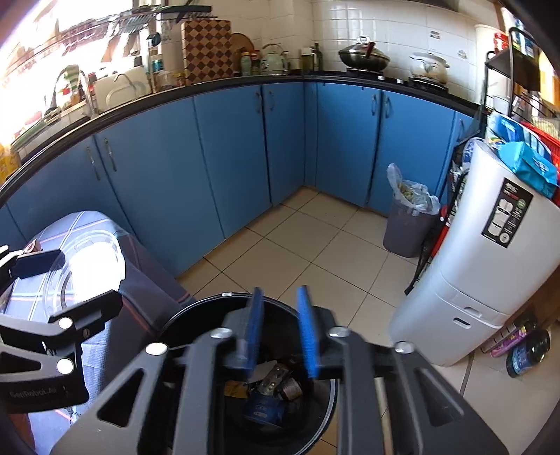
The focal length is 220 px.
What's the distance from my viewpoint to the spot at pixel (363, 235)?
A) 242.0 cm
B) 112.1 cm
B)

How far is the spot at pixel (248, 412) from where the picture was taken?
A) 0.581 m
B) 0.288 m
B)

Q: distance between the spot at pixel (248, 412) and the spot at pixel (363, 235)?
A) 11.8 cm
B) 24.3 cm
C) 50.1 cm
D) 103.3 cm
D)

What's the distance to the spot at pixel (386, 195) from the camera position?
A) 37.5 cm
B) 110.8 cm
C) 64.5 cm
B)

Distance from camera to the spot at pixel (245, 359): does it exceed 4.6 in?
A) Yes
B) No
B)

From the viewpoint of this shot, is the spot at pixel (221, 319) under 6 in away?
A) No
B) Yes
A)

